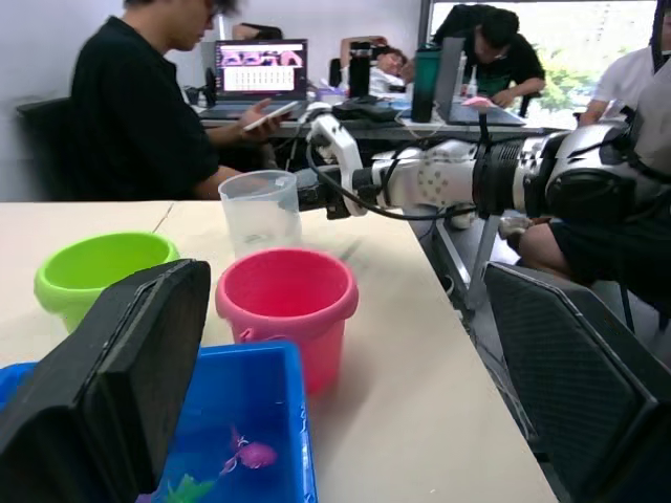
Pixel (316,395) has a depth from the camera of 34.6 centimetres.
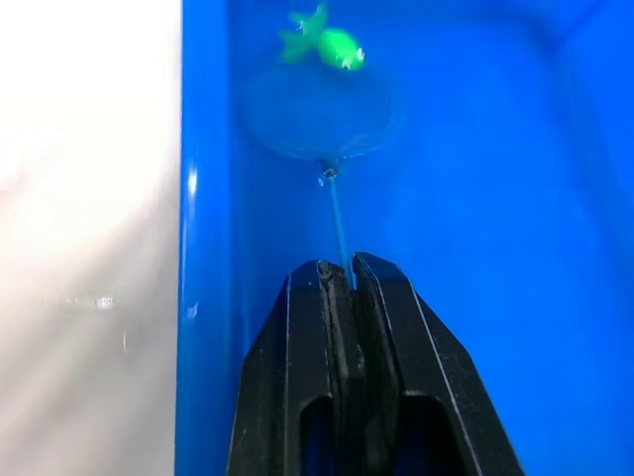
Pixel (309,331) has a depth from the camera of 6.3 centimetres.
